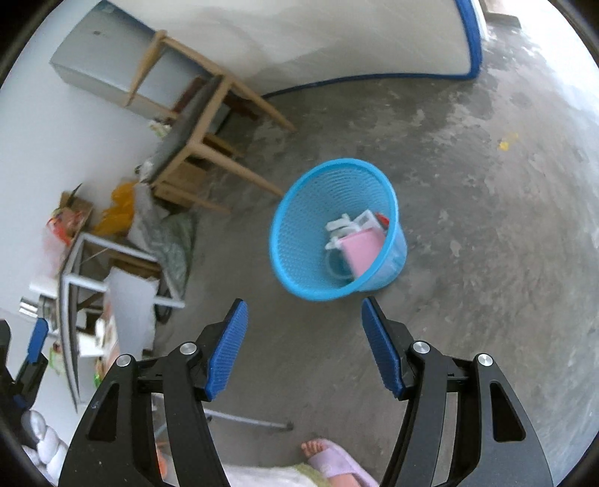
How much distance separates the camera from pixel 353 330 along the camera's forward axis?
0.486m

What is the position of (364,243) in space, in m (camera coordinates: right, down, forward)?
(0.112, -0.009, 0.425)

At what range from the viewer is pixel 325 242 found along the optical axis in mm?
494

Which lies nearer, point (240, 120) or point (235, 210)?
point (235, 210)

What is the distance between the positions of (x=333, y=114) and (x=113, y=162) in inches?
74.08

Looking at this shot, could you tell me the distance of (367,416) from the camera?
399 mm

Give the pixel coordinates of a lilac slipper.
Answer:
(337, 463)

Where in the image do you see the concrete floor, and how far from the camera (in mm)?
[468,262], 368 mm

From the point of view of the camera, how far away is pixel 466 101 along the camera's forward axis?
16.68 inches

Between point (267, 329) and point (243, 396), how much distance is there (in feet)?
0.848

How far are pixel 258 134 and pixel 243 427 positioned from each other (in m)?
1.196

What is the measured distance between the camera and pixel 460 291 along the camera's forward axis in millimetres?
365

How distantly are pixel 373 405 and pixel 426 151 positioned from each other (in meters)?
0.601

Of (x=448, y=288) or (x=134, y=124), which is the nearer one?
(x=448, y=288)

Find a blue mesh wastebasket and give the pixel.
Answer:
[300, 240]

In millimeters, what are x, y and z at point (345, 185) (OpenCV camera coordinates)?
(79, -121, 432)

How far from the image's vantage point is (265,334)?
63.4 centimetres

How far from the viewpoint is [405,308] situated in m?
0.425

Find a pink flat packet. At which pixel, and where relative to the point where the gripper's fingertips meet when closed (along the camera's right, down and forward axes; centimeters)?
[365, 249], offset (11.2, -3.3, 29.2)

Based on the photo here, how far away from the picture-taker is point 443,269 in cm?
39.7

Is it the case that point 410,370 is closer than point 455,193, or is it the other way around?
point 410,370
